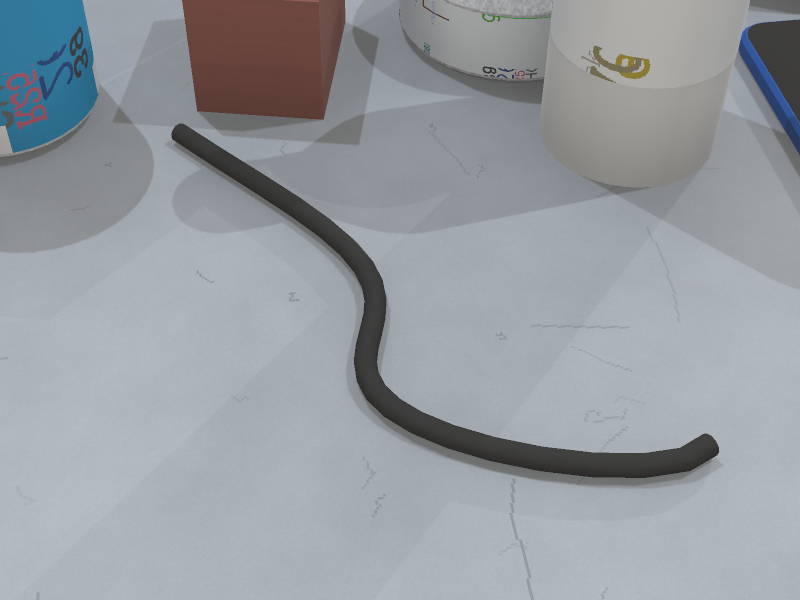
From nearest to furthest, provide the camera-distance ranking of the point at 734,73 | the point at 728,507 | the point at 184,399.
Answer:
the point at 728,507
the point at 184,399
the point at 734,73

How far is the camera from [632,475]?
0.32 metres

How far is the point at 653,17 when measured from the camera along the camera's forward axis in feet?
1.18

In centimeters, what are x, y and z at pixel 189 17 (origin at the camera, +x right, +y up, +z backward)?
(-6.9, 9.2, -40.4)

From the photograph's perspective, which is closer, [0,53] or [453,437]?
[453,437]

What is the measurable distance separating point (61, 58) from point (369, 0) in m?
0.13

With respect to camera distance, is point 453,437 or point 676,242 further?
point 676,242

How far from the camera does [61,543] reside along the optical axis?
1.018 feet

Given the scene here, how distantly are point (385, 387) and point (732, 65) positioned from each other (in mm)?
156

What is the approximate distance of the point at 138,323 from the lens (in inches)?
14.27

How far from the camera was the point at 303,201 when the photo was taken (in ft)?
1.28

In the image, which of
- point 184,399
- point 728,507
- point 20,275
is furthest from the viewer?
point 20,275

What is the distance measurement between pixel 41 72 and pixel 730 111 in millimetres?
234

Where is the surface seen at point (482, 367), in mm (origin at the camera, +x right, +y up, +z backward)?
(23, -19, -352)

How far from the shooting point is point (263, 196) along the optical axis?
1.303ft

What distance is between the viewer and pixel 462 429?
0.33m

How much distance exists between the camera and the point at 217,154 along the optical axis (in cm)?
40.6

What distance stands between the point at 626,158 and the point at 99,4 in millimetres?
216

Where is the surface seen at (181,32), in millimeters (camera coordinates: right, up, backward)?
(-82, 101, -465)

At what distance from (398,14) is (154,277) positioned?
16.1 centimetres

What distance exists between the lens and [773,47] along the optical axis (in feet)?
1.47

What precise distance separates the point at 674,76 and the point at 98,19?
0.22 metres

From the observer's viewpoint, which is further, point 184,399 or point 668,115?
point 668,115
